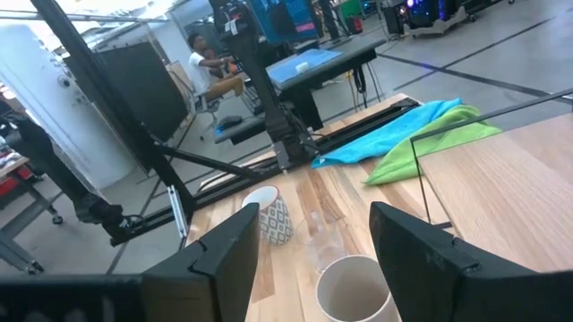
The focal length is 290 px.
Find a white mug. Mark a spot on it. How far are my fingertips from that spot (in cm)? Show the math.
Where the fingertips would meet: at (315, 212), depth ≈ 10.9 cm
White mug: at (275, 224), depth ≈ 57.9 cm
Forward = object depth - fingertip depth = 57.9 - 10.9 = 47.0 cm
Right of the fingertips ≈ -3.5 cm
Down from the fingertips ≈ 10.2 cm
Distance = √(forward² + right² + down²) = √(47.0² + (-3.5)² + 10.2²) = 48.2 cm
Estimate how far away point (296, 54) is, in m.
1.584
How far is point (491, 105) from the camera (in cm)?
229.9
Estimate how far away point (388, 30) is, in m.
5.490
